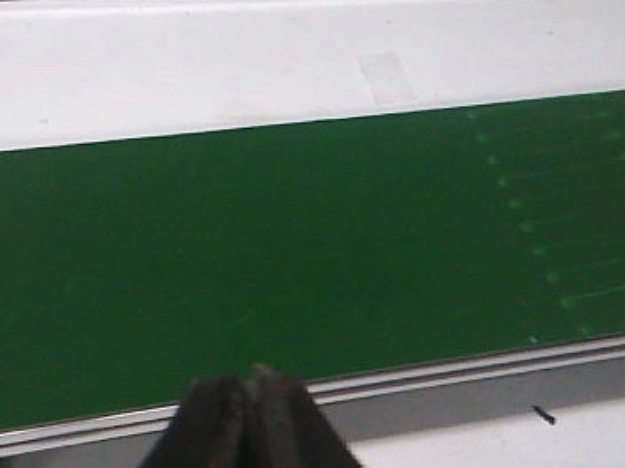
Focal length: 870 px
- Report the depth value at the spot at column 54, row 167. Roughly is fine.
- 0.41m
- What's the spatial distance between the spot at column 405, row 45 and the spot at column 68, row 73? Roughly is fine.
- 0.23m
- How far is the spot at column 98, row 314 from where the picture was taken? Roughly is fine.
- 0.37m
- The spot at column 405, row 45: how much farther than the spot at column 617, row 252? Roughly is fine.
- 0.18m
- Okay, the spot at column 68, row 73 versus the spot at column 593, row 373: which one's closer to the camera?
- The spot at column 593, row 373
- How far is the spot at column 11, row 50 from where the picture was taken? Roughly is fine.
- 0.55m
